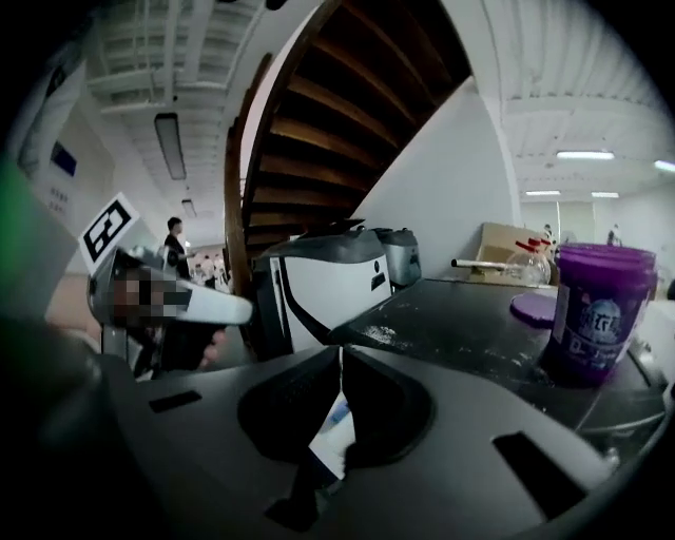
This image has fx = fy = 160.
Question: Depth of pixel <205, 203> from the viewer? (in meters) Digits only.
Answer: 3.01

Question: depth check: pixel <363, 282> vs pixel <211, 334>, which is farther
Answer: pixel <363, 282>

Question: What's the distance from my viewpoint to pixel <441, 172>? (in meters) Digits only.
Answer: 1.16

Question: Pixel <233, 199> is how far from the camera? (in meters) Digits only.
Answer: 1.23

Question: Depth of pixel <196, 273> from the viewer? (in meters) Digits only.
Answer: 3.85

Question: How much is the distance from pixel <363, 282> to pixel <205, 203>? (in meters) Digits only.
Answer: 4.46

